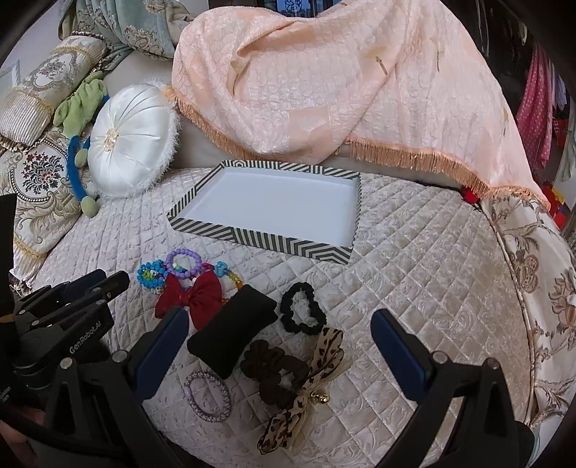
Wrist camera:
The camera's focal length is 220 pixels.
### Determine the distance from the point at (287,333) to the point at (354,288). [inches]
4.2 in

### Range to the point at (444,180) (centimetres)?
44.7 cm

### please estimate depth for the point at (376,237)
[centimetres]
34.4 cm

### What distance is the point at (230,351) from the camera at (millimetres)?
208 mm

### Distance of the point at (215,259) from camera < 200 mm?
no

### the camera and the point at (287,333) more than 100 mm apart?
yes

